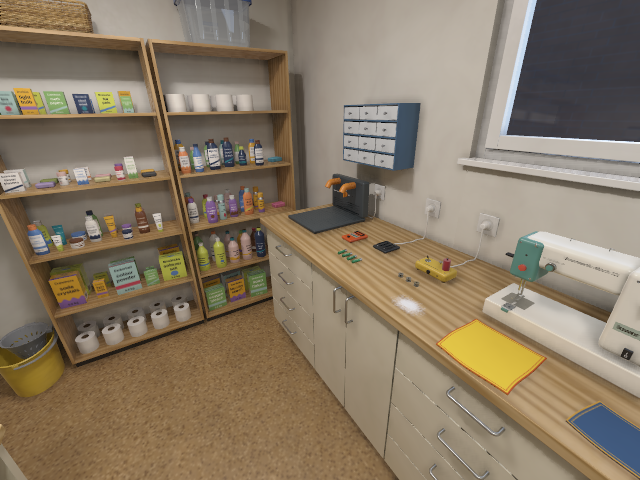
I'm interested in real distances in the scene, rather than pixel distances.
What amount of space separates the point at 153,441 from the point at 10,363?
111.7cm

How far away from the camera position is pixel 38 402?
1.679 metres

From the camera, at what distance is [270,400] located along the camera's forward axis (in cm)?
166.6

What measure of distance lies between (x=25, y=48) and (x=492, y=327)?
96.80 inches

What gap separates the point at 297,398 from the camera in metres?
1.674

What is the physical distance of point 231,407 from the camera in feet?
5.348

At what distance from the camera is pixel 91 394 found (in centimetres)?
172.1

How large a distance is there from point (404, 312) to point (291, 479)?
3.202 feet

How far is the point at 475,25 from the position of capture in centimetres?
110.8

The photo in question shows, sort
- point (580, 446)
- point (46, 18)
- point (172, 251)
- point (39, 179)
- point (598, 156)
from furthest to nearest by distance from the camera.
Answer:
point (172, 251), point (39, 179), point (46, 18), point (598, 156), point (580, 446)

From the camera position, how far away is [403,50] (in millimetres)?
1398

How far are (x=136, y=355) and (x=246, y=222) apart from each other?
1215 mm

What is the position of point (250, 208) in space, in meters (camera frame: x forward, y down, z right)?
(2.218, -0.237, -0.523)

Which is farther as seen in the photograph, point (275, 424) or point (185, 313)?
point (185, 313)

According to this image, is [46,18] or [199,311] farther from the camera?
[199,311]

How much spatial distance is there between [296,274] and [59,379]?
163.5cm

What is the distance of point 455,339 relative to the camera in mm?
851

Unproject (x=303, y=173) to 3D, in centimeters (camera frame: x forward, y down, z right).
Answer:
(250.7, -56.6, -14.0)

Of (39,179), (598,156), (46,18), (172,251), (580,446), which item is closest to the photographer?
(580,446)

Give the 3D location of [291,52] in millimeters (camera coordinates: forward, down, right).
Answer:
(2206, -1404, -213)

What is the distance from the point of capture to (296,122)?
2.411 meters

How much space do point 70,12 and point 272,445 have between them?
2262 mm

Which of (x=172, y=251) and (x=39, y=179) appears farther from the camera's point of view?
(x=172, y=251)
